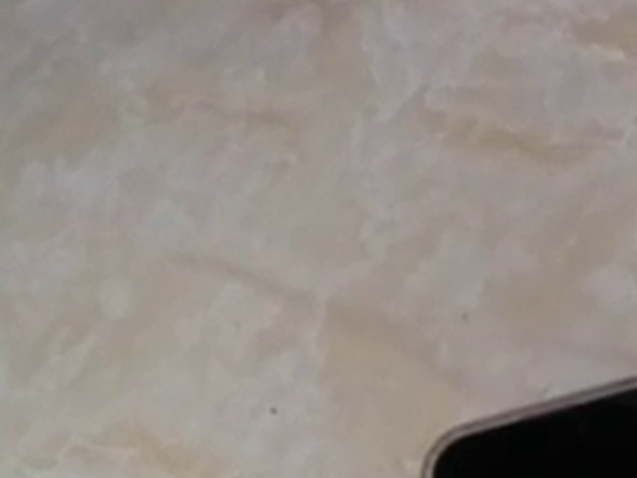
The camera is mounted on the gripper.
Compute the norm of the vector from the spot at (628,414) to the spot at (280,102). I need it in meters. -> I get 0.192 m.
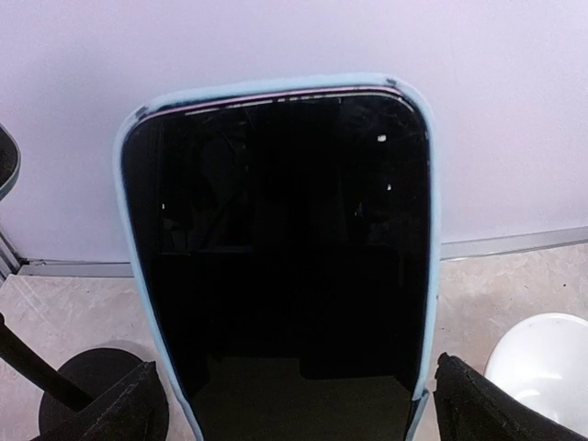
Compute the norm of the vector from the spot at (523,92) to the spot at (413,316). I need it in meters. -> I get 0.244 m.
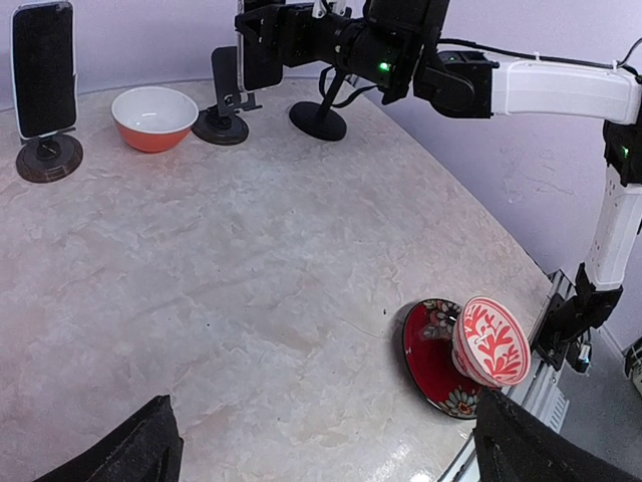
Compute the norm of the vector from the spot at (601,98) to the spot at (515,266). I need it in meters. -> I get 0.409 m.
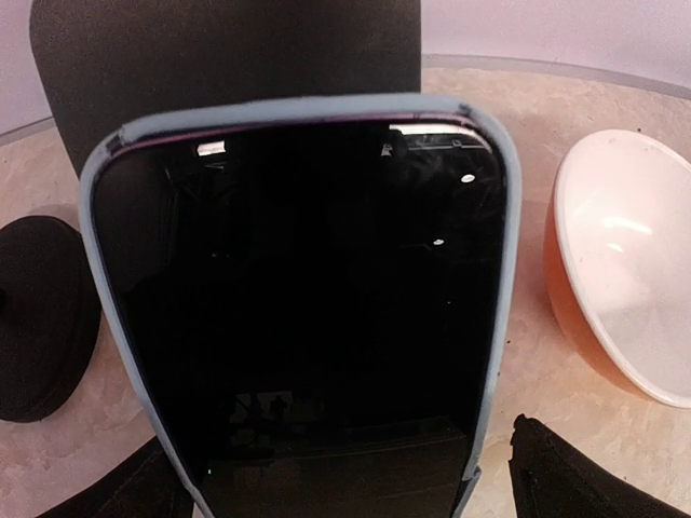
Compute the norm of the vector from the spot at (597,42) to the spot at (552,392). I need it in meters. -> I get 0.278 m.
